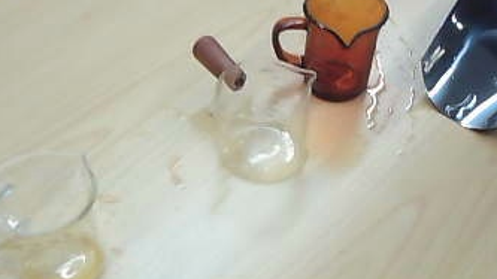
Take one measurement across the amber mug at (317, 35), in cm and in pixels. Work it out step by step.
True span ≈ 7.1 cm
Endpoints: (276, 23), (373, 52)
Apparent span = √((373 − 276)² + (52 − 23)²) = 101 px
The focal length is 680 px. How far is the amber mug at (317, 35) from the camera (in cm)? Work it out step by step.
Distance from the camera = focal length × true span / apparent span = 680 × 7.1 / 101 = 47.8 cm
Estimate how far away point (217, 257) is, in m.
0.408
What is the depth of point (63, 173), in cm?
40.8
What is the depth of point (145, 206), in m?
0.429
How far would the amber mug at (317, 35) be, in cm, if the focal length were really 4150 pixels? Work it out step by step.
Distance from the camera = focal length × true span / apparent span = 4150 × 7.1 / 101 = 291.7 cm
